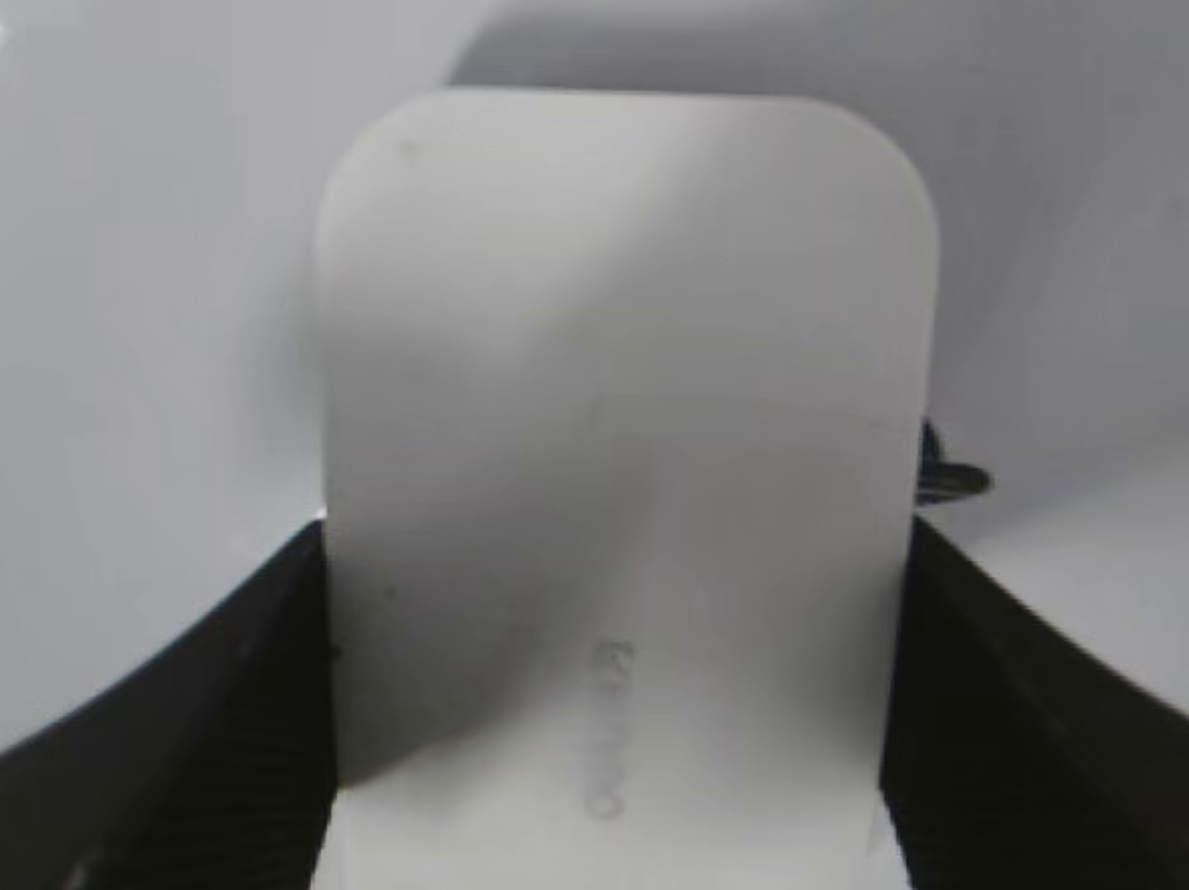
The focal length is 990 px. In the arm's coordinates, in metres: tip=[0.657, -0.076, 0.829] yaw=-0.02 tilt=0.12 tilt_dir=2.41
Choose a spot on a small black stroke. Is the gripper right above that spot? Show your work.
Small black stroke: pixel (949, 471)
Where the gripper would land: (606, 576)
Offset right in the image ≈ 0.052 m
Offset up in the image ≈ -0.003 m
Image right, in the arm's axes = (cos(yaw), sin(yaw)) = (cos(-0.02), sin(-0.02)) = (1.000, -0.020)
Image up, in the arm's axes = (-sin(yaw), cos(yaw)) = (0.020, 1.000)
Move = offset right × image right + offset up × image up = 0.052 × (1.000, -0.020) + (-0.003) × (0.020, 1.000) = (0.052, -0.004) m
Goal = tip + move = (0.657, -0.076) + (0.052, -0.004) = (0.709, -0.080) m
Length of the move = √(0.052² + (-0.004)²) = 0.052 m
Lined up (within 0.02 m)? 0.052 ≥ 0.02, so no
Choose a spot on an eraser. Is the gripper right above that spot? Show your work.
Eraser: pixel (616, 426)
Where the gripper would land: (606, 576)
Offset right in the image ≈ 0.002 m
Offset up in the image ≈ 0.027 m
Image right, in the arm's axes = (cos(yaw), sin(yaw)) = (cos(-0.02), sin(-0.02)) = (1.000, -0.020)
Image up, in the arm's axes = (-sin(yaw), cos(yaw)) = (0.020, 1.000)
Move = offset right × image right + offset up × image up = 0.002 × (1.000, -0.020) + 0.027 × (0.020, 1.000) = (0.003, 0.027) m
Goal = tip + move = (0.657, -0.076) + (0.003, 0.027) = (0.660, -0.049) m
Length of the move = √(0.003² + 0.027²) = 0.027 m
Lined up (within 0.02 m)? 0.027 ≥ 0.02, so no
